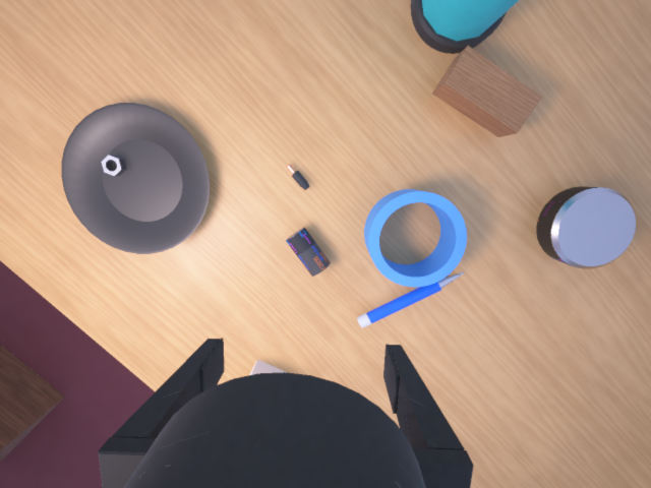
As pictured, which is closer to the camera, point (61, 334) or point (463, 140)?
point (463, 140)

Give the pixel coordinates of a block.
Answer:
(486,94)

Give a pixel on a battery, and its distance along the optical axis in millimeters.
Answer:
(308, 251), 361 millimeters

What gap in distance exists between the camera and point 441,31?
31.3 centimetres

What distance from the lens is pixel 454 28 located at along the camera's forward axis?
0.990 feet

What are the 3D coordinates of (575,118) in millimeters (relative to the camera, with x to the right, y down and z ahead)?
(263, -132, 352)

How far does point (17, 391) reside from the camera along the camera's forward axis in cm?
114.1

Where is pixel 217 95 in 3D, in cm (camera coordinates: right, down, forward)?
(-11.5, -15.8, 35.5)

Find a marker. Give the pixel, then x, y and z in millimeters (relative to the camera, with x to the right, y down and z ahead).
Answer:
(404,301), at (90, 66, 384)

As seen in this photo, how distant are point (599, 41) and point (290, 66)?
0.313 m

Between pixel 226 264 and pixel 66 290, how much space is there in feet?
0.649

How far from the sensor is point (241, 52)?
346 millimetres

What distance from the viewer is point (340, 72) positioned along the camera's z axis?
34.8cm

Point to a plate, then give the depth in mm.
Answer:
[149,183], 371 mm

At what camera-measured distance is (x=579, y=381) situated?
41.5cm

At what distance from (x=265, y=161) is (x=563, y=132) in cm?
31.9

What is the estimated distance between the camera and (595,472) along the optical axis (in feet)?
1.449

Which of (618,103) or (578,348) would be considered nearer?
(618,103)

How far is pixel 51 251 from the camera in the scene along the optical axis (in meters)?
0.394

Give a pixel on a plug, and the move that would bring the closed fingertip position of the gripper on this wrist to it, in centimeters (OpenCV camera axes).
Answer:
(298, 177), offset (-1.9, -12.7, 19.8)

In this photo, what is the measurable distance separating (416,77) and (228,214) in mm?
249

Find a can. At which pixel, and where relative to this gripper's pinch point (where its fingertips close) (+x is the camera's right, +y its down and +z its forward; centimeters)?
(586, 227), offset (27.6, -7.2, 17.8)

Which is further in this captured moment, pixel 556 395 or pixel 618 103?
pixel 556 395
